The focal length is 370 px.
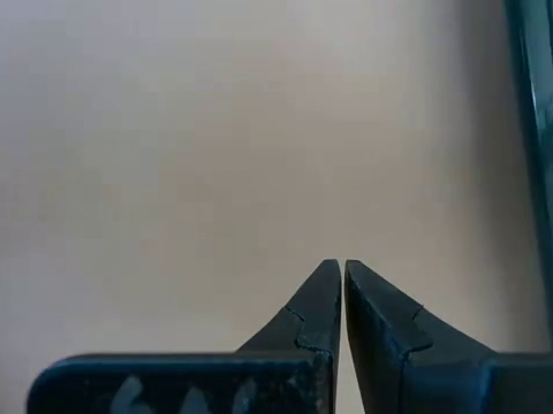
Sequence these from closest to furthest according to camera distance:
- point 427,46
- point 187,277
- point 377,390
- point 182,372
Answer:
point 182,372
point 377,390
point 427,46
point 187,277

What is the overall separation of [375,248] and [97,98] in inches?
4.58

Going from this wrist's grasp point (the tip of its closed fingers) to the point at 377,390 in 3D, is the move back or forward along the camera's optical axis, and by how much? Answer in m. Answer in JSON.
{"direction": "back", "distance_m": 0.037}

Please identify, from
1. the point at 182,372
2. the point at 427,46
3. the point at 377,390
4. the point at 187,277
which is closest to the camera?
the point at 182,372

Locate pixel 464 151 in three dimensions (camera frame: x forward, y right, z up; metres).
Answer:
(0.137, 0.072, 0.021)

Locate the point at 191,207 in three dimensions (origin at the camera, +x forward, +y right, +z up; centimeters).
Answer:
(14.5, -3.2, 0.0)

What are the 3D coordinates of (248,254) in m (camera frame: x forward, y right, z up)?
(0.150, -0.011, -0.019)

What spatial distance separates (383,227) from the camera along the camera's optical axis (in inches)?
5.80

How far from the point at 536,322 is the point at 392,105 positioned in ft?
0.402

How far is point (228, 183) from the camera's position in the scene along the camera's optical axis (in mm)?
141

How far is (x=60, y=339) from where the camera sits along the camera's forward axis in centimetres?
16.4

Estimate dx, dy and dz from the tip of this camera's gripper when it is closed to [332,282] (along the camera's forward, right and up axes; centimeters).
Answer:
(-2.2, -0.6, 0.2)

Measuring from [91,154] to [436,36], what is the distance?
0.419ft

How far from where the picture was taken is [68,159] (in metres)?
0.140

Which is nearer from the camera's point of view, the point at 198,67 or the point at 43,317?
the point at 198,67

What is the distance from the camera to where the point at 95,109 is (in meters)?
0.134

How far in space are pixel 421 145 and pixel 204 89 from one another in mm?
81

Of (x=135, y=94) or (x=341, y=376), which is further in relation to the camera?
(x=341, y=376)

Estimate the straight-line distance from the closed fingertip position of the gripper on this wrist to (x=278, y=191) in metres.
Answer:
0.046

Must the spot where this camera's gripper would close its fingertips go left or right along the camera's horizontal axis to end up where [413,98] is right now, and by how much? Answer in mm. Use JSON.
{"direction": "right", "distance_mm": 30}

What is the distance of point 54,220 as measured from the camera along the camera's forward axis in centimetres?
14.7

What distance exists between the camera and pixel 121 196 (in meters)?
0.144

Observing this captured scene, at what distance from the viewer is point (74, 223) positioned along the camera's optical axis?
147 millimetres

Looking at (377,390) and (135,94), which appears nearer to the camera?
(377,390)

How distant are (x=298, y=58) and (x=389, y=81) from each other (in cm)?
3.3

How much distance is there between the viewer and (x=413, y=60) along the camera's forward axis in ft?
0.414

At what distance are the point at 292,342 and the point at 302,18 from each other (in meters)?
0.105
